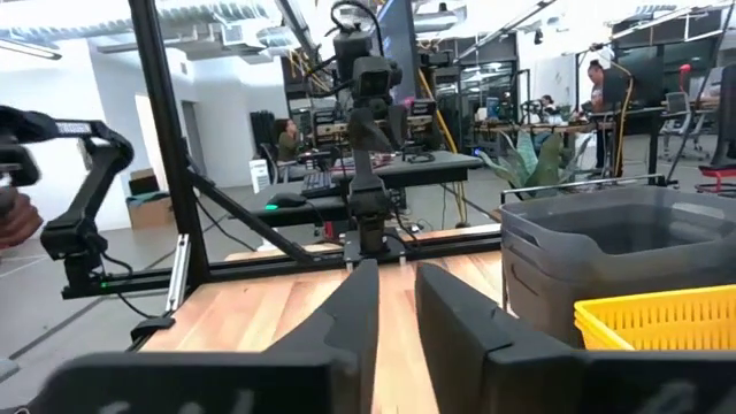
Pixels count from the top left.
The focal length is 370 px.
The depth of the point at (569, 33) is 16ft.
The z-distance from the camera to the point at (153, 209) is 18ft.
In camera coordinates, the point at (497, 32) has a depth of 17ft.
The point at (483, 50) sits 17ft from the camera.
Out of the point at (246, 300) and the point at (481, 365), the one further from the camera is the point at (246, 300).
